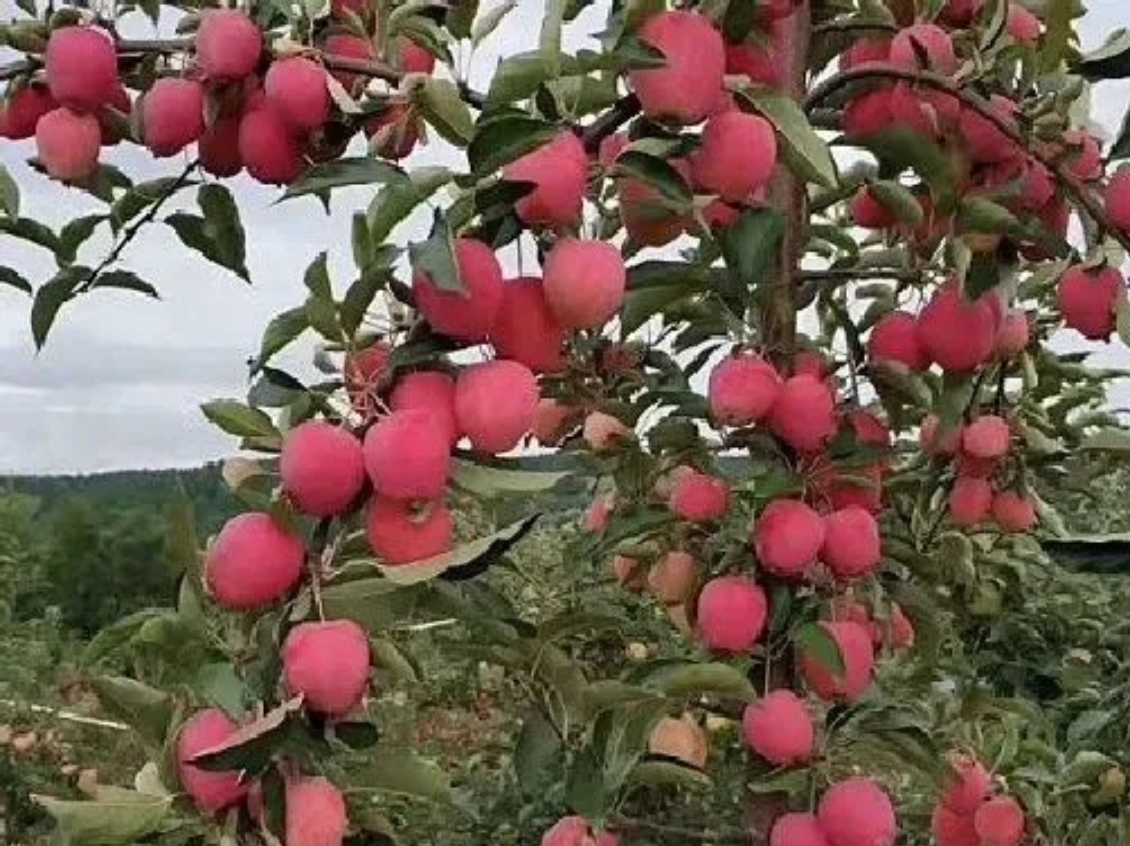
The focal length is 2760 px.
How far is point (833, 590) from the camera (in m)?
1.855
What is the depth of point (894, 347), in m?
1.864
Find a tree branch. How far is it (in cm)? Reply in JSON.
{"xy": [1016, 138], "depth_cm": 164.5}
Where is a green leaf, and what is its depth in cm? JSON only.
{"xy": [1128, 550], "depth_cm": 160.7}
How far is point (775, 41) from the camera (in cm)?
170.5
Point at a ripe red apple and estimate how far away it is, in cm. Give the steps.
Pixel: (680, 68)
Edges: (676, 120), (687, 10)
Apparent size = √((687 - 676)² + (120 - 10)²) = 111 px
True size ≈ 5.9 cm
Distance from the camera = focal length · true size / apparent size = 2760 · 5.9 / 111 = 146.7 cm
